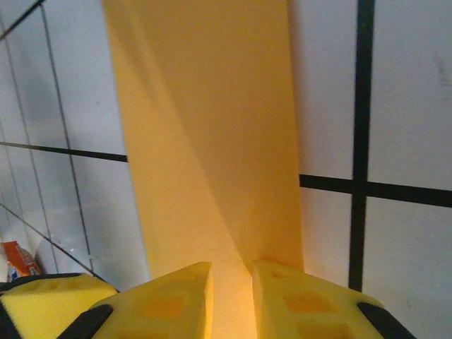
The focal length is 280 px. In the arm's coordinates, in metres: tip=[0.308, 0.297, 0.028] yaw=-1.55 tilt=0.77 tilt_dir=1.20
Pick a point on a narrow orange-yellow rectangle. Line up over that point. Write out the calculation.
Narrow orange-yellow rectangle: pixel (205, 127)
Going straight down, the gripper lands at: (257, 258)
Offset right in the picture ≈ -0.022 m
Offset up in the picture ≈ 0.048 m
Picture right, in the arm's axes = (cos(yaw), sin(yaw)) = (cos(-1.55), sin(-1.55)) = (0.021, -1.000)
Picture up, in the arm's axes = (-sin(yaw), cos(yaw)) = (1.000, 0.021)
Move = offset right × picture right + offset up × picture up = -0.022 × (0.021, -1.000) + 0.048 × (1.000, 0.021) = (0.048, 0.023) m
Target = tip + move = (0.308, 0.297) + (0.048, 0.023) = (0.356, 0.320) m
Distance to move = √(0.048² + 0.023²) = 0.053 m
Lined up before moving (within 0.02 m)? 0.053 ≥ 0.02, so no
